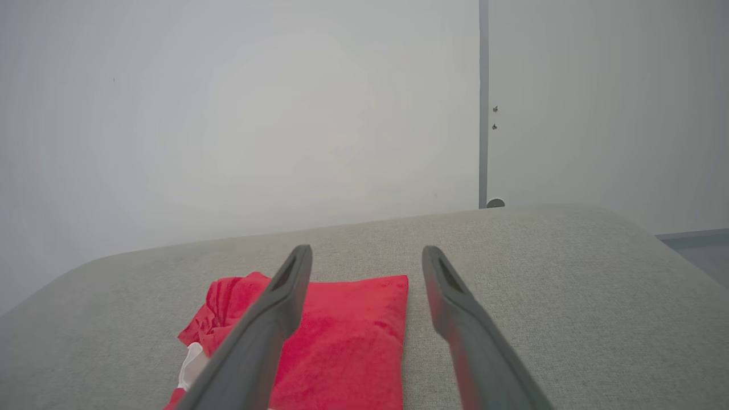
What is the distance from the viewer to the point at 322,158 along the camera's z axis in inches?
26.38

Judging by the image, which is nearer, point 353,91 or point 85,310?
point 85,310

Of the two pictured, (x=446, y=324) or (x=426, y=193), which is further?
(x=426, y=193)

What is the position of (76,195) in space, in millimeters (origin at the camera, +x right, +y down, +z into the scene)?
(-818, -21, 762)

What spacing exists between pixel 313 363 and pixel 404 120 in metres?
0.52

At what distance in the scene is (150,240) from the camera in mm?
807

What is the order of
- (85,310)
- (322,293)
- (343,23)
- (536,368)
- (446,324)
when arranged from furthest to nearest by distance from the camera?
(343,23)
(85,310)
(322,293)
(536,368)
(446,324)

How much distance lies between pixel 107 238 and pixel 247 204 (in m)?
0.48

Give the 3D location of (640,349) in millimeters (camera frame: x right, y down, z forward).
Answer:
(229, 122, 220)

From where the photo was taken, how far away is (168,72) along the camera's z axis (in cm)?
61.7

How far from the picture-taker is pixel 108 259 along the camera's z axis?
60.7 cm

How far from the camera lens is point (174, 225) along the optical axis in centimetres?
78.1

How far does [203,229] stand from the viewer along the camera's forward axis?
77.8 cm

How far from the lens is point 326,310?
259 millimetres

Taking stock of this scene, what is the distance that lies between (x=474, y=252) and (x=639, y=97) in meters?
0.56

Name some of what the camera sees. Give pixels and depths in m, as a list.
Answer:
- folded red-and-white fabric shirt [347, 335]: 0.231 m

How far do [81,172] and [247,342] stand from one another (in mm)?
1005

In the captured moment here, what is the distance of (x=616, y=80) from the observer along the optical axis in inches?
21.88
